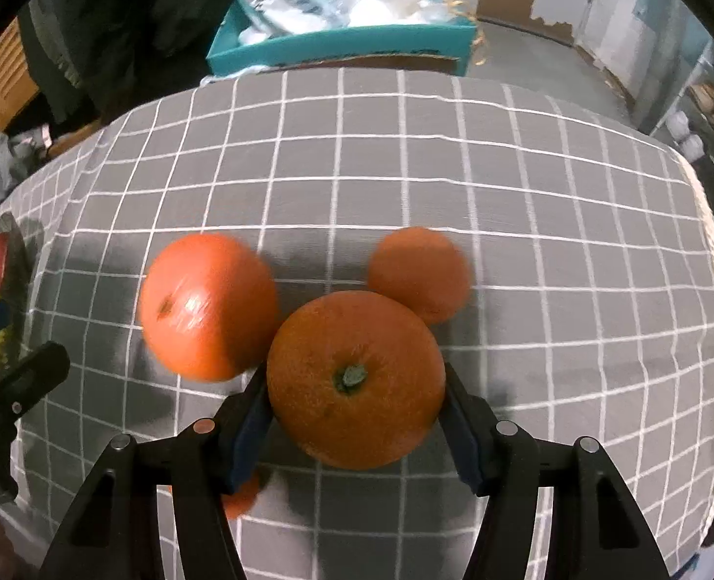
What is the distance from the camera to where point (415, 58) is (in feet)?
0.98

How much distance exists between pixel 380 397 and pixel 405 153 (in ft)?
0.49

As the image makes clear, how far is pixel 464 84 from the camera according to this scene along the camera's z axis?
16.7 centimetres

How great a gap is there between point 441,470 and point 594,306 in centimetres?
13.0

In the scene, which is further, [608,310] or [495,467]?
[608,310]

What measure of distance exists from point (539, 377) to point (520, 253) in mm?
70

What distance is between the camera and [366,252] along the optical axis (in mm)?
160

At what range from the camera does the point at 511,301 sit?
0.485ft

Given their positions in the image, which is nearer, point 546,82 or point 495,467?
point 495,467

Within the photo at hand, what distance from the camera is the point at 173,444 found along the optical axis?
62 mm

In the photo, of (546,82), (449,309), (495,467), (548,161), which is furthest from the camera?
(546,82)

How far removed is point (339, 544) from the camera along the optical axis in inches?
4.24

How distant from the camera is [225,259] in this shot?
108 mm

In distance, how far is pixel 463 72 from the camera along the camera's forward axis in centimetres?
32.4

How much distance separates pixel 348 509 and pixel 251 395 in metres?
0.08

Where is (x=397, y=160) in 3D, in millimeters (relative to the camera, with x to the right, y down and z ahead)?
(24, -79, 171)

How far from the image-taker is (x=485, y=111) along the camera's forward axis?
0.17 metres

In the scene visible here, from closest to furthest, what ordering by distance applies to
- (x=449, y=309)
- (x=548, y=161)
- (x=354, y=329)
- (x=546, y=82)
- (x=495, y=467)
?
(x=495, y=467) → (x=354, y=329) → (x=449, y=309) → (x=548, y=161) → (x=546, y=82)

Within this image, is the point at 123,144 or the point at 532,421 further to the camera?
the point at 123,144

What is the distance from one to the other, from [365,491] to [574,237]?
18.9 cm

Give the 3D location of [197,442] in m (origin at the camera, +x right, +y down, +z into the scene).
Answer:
(-0.042, 0.040, 0.065)

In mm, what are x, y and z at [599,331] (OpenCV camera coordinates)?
(145, 24, 136)

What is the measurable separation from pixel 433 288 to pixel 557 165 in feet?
0.48
